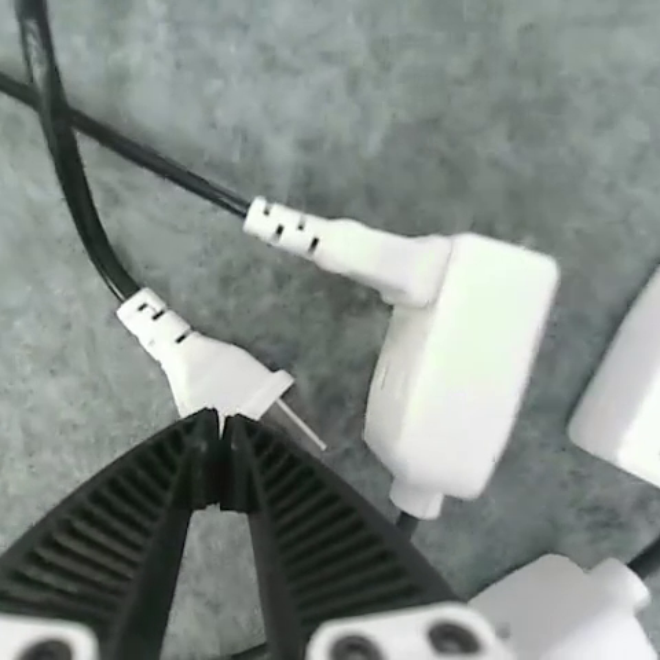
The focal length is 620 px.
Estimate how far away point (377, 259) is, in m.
0.120
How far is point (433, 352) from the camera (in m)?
0.117
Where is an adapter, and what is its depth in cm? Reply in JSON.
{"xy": [459, 366], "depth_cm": 11.6}
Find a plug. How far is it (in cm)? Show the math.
Location: (215, 374)
Edge pixels: (129, 331), (325, 449)
Span in pixels = √((325 - 129)² + (449 - 331)²) = 229 px
Physical span ≈ 5.3 cm
Distance from the camera = focal length · physical span / span in pixels = 620 · 5.3 / 229 = 14.3 cm
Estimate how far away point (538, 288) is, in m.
0.114
